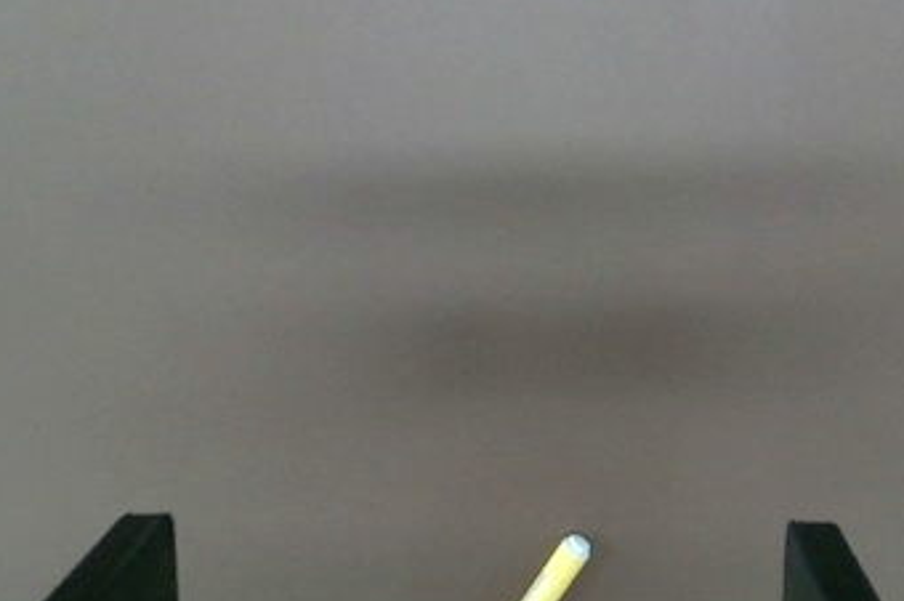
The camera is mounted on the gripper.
Q1. Figure out whether the yellow pen lies left or right of the hand.
A1. right

Q2. Would the hand remain short of the yellow pen following a 20 in forward move along its axis?
A2. no

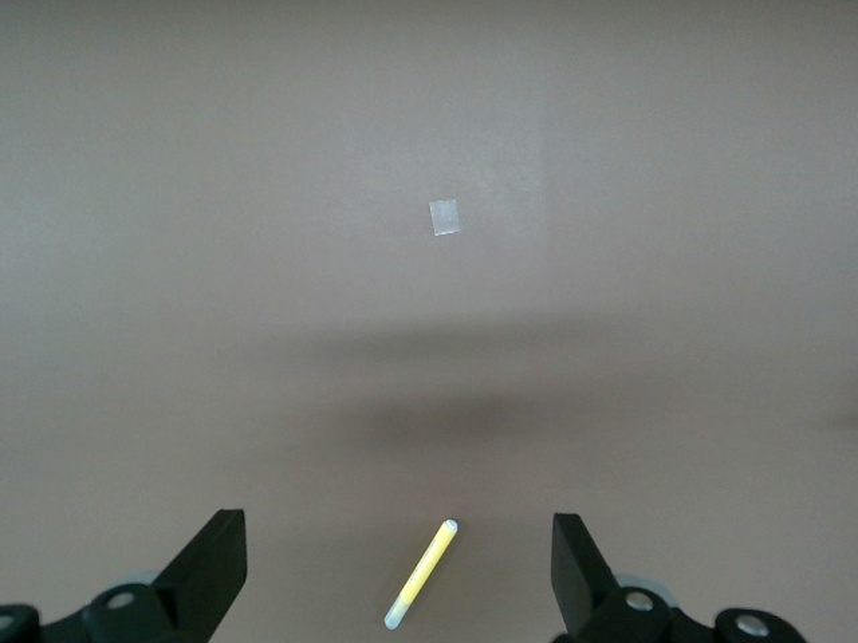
Q3. Figure out whether the yellow pen lies left or right of the hand.
A3. right

Q4. Would the hand remain short of the yellow pen following a 20 in forward move along its axis?
A4. no

